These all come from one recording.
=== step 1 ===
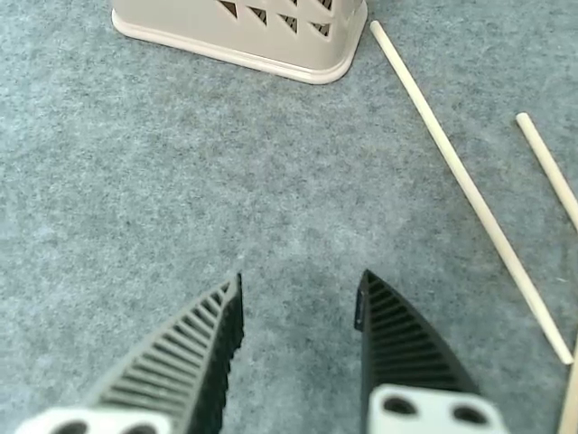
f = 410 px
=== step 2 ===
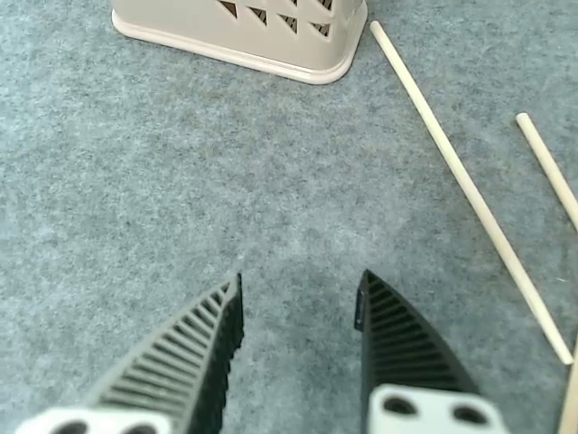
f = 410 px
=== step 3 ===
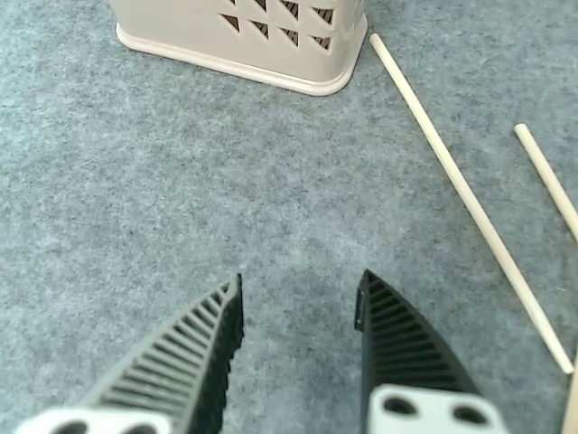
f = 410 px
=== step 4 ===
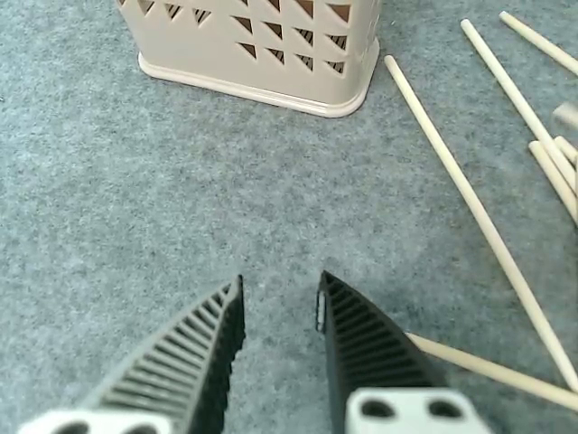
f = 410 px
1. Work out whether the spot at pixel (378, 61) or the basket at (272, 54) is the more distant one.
The spot at pixel (378, 61)
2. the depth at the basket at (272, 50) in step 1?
0.222 metres
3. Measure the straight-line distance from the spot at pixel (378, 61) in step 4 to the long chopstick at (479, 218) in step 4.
0.113 metres
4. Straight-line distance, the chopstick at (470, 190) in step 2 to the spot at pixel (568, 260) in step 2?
0.053 metres
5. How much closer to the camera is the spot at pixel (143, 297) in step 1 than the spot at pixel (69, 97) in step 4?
0.066 metres
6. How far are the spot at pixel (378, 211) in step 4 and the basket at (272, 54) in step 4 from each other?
0.099 metres
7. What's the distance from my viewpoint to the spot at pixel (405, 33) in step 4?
0.252 metres
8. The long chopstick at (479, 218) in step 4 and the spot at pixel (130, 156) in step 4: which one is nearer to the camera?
The long chopstick at (479, 218) in step 4
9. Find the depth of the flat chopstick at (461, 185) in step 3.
0.199 metres
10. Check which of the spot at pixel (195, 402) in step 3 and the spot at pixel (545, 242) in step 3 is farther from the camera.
The spot at pixel (545, 242) in step 3
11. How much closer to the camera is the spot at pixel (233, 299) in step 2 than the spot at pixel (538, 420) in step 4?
0.051 metres
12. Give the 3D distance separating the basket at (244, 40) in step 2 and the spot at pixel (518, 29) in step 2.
0.162 metres
